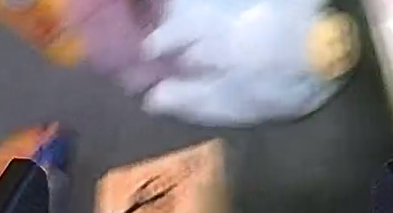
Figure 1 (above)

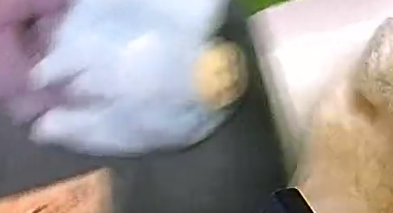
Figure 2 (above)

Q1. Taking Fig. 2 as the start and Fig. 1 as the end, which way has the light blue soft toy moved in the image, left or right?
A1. Right

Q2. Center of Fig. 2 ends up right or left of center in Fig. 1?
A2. Right

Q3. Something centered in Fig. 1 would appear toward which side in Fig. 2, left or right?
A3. Left

